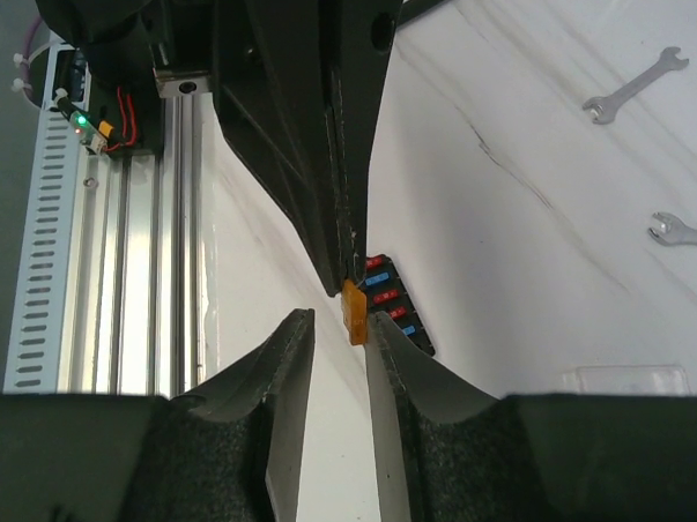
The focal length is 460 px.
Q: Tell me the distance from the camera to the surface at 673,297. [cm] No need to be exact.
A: 40 cm
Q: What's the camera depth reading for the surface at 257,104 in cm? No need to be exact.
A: 15 cm
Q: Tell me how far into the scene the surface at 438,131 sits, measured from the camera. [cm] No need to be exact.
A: 46 cm
